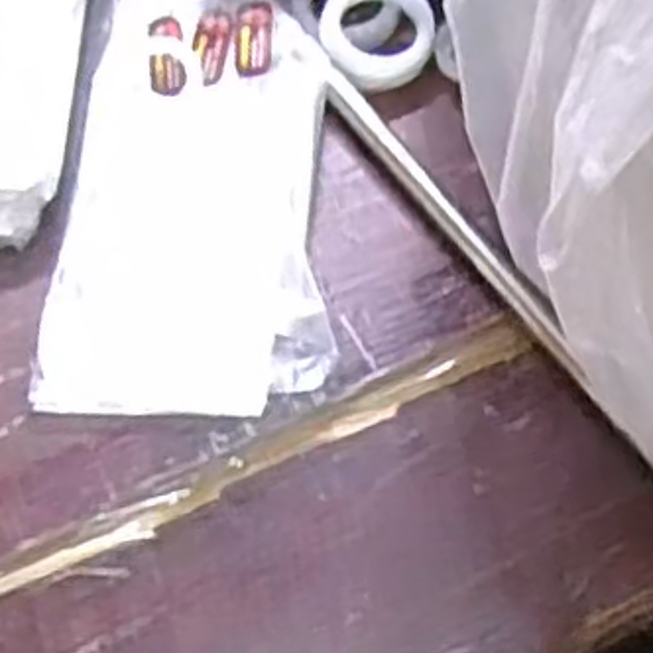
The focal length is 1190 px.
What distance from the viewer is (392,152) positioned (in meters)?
0.585

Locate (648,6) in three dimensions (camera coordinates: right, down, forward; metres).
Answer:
(0.088, -0.088, 0.329)

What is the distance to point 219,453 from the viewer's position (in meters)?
0.503

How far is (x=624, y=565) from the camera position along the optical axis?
48.6cm

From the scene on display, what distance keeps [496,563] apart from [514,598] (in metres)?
0.015

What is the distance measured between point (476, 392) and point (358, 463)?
0.062 m

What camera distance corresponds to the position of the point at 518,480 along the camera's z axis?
1.640 ft

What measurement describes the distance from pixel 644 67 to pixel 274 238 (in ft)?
0.850

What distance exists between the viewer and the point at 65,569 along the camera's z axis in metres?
0.476

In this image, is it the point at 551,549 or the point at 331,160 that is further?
the point at 331,160

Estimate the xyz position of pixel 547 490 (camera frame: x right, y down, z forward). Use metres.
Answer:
(0.091, 0.068, 0.499)

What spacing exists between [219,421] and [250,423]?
0.014 metres

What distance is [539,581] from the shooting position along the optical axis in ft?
1.576

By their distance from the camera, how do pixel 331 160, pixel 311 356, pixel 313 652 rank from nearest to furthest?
pixel 313 652 → pixel 311 356 → pixel 331 160

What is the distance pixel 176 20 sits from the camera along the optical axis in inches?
24.56

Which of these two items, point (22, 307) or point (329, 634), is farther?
point (22, 307)

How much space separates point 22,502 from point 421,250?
216mm

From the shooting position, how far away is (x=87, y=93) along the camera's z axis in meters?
0.603

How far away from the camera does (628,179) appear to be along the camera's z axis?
0.359m

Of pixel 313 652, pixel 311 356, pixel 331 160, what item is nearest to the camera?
pixel 313 652

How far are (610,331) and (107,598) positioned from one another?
236 mm

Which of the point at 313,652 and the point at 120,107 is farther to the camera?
the point at 120,107

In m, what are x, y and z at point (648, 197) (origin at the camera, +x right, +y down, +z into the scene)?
(0.094, -0.038, 0.355)
